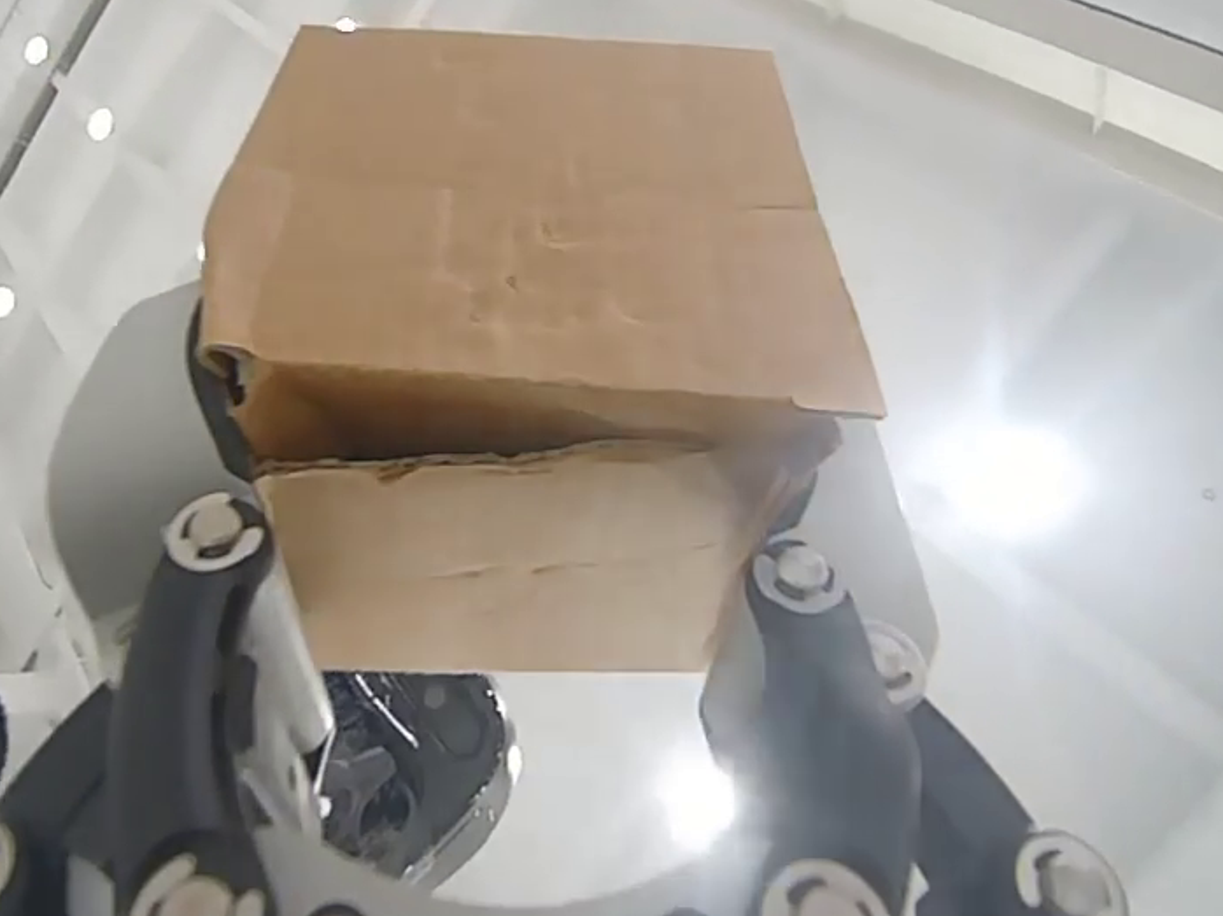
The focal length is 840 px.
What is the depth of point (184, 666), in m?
0.08
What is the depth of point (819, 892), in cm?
6.1
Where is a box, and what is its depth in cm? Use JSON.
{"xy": [526, 305], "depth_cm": 10.0}
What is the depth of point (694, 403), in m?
0.09
